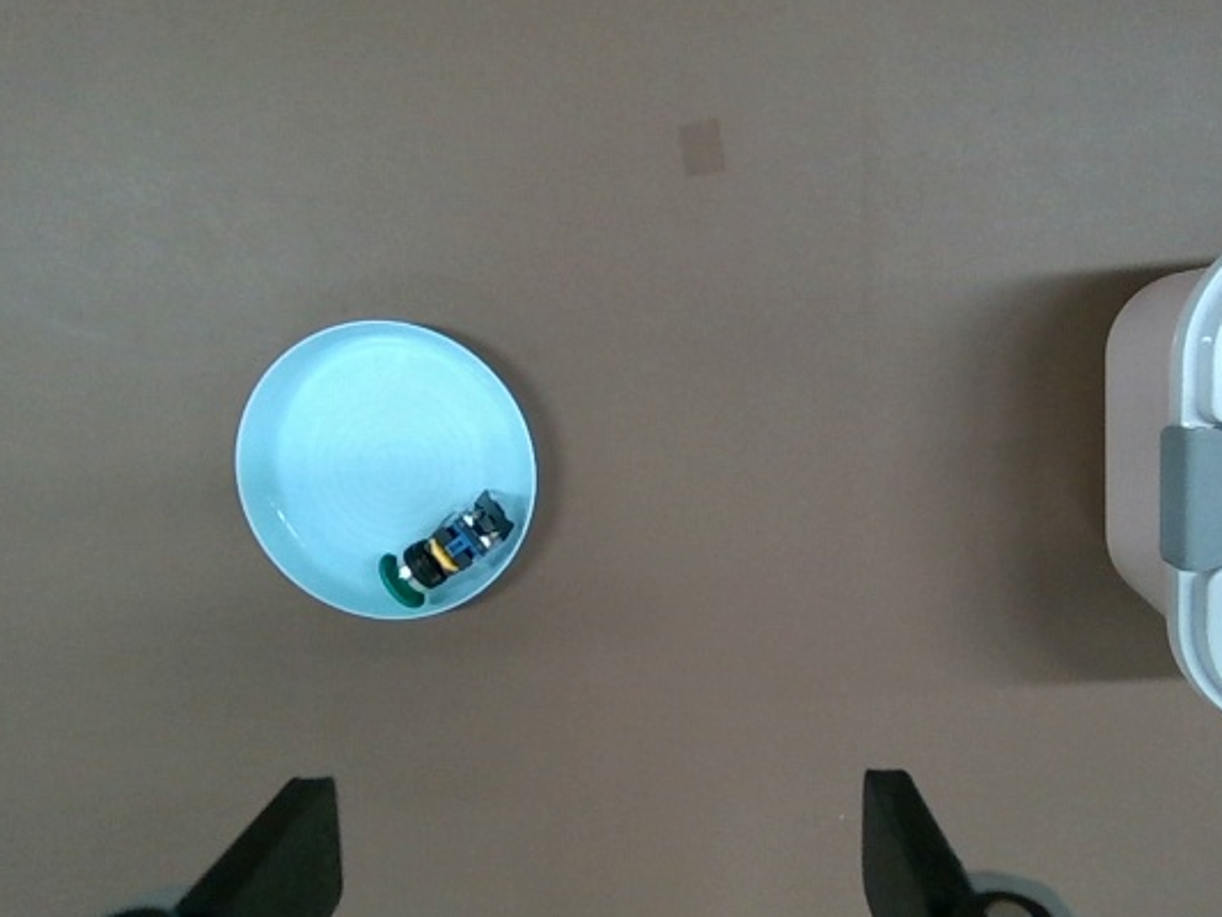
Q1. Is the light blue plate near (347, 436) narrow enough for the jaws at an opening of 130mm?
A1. no

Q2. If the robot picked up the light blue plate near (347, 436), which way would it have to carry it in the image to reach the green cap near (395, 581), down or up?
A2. down

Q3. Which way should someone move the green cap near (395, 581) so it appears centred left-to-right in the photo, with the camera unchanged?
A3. right

